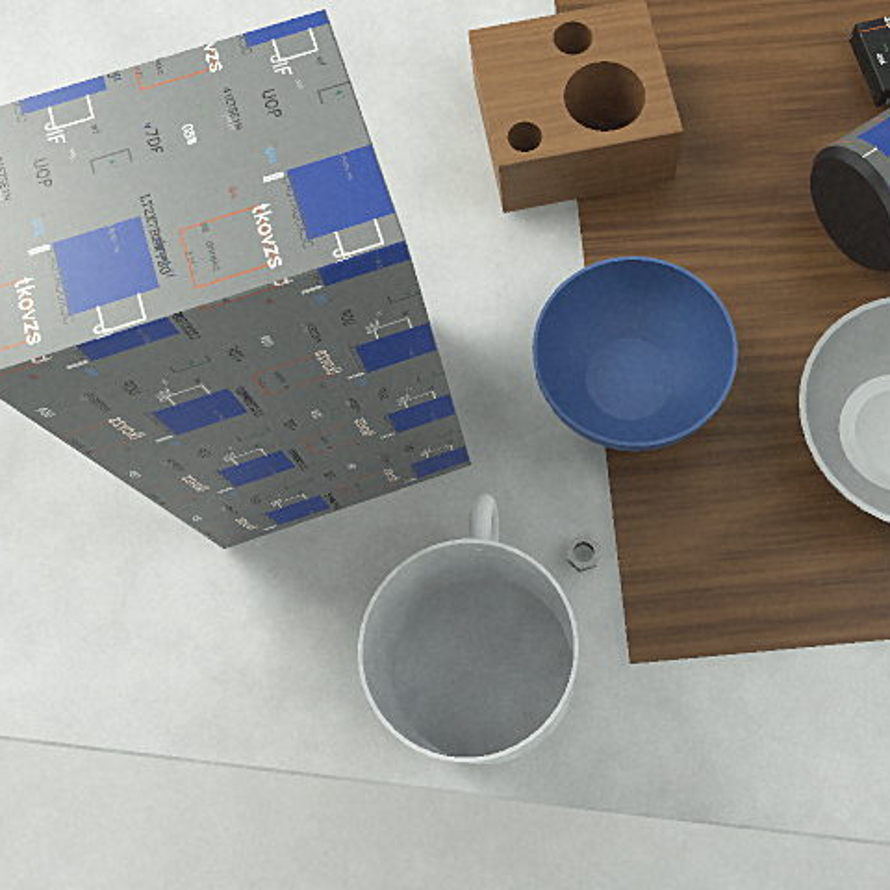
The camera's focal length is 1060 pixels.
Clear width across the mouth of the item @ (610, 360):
9.9 cm
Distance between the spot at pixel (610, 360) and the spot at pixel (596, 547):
10.4 cm
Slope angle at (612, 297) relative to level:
53 deg
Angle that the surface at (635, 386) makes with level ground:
0 deg
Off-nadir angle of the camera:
18 deg
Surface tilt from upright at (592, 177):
0 deg
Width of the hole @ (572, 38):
2.2 cm
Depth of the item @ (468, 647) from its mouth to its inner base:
8.8 cm
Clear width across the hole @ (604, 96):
4.4 cm
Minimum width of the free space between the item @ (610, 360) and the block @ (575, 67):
6.3 cm
